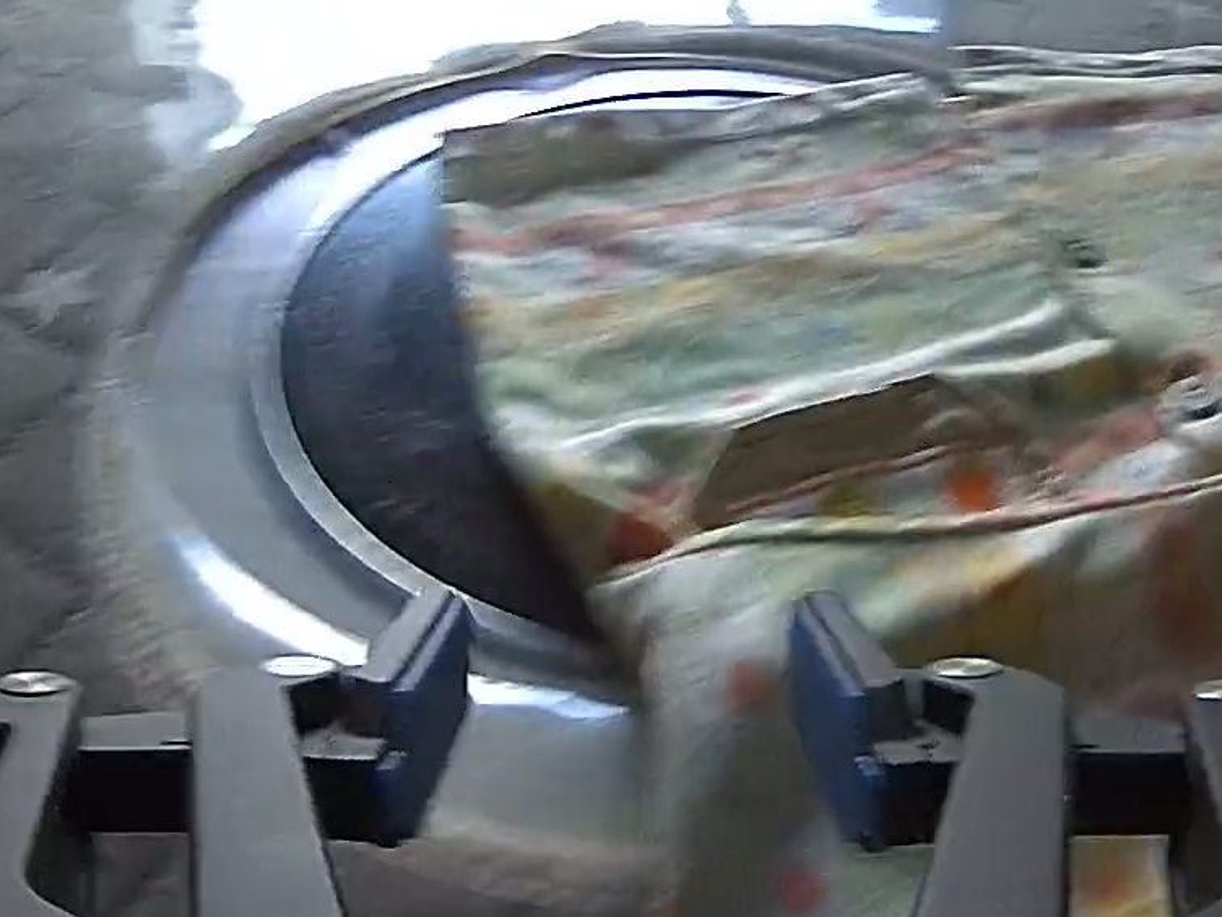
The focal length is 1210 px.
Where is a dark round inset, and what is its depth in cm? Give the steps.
Pixel: (381, 368)
Opposite edges: (311, 463), (481, 407)
Apparent size = sqrt((481 - 311)**2 + (463 - 407)**2) = 179 px
Actual size ~ 4.2 cm
Distance from the camera = focal length * actual size / apparent size = 1210 * 4.2 / 179 = 28.4 cm
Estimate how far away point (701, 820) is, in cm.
17.5
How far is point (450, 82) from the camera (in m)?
0.42
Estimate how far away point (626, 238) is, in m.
0.33
